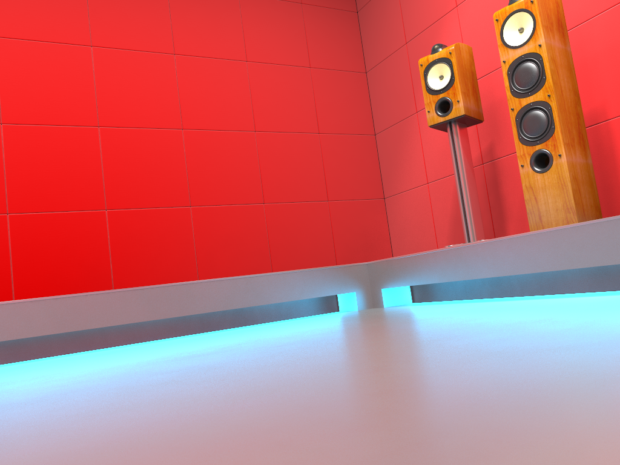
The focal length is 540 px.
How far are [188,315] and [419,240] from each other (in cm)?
188

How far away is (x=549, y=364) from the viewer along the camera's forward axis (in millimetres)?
753

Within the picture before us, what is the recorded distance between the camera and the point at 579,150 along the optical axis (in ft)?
7.30

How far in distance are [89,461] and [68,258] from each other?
8.76 ft

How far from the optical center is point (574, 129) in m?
2.23

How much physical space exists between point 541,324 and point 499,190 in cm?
201

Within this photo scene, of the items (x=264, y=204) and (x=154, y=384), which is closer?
(x=154, y=384)

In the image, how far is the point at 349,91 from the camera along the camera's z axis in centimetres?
408

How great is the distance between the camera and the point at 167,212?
3.28 m

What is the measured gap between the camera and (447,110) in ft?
9.62

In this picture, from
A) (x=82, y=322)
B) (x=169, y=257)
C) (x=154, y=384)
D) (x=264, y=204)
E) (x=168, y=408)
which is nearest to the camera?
(x=168, y=408)

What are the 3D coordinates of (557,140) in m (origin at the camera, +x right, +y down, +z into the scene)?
(1.00, -0.37, 2.16)

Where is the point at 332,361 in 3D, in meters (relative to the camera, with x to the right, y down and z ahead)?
(0.04, 0.26, 1.07)

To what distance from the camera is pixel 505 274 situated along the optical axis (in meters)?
2.12

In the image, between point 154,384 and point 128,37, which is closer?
point 154,384

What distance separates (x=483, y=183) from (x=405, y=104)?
3.00 ft

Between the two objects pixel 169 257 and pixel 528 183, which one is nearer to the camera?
pixel 528 183

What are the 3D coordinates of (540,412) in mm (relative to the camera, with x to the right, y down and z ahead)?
(226, 176, 526)

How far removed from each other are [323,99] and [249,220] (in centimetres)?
110

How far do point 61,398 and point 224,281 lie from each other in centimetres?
152

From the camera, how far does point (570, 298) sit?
185cm

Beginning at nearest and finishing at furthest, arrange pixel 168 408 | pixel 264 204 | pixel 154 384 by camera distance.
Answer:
pixel 168 408, pixel 154 384, pixel 264 204

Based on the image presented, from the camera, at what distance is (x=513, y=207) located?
303 centimetres
